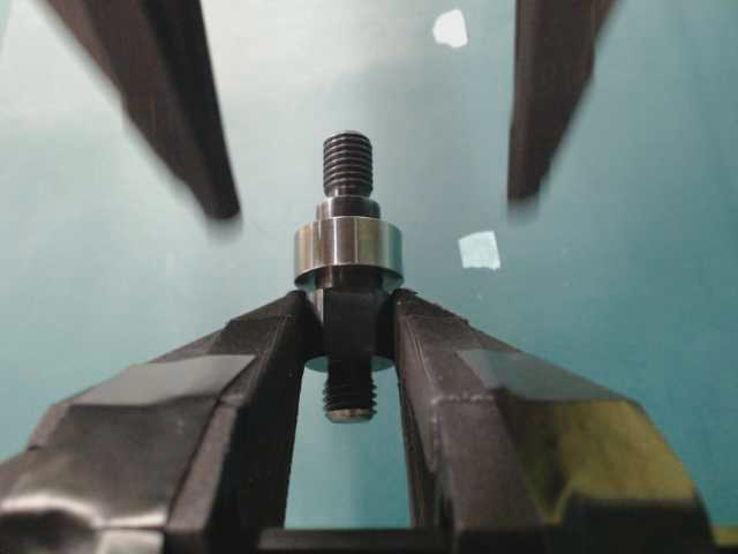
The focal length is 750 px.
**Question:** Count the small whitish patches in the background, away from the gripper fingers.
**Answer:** There are two small whitish patches in the background.

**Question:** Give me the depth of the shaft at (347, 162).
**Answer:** 6.4 inches

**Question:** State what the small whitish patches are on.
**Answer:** The small whitish patches are on a smooth teal surface.

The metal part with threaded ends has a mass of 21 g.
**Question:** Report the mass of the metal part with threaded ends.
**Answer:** 21 g

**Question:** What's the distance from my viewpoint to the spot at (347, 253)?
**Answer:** 6.0 inches

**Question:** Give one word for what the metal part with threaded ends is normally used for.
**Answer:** Fastening

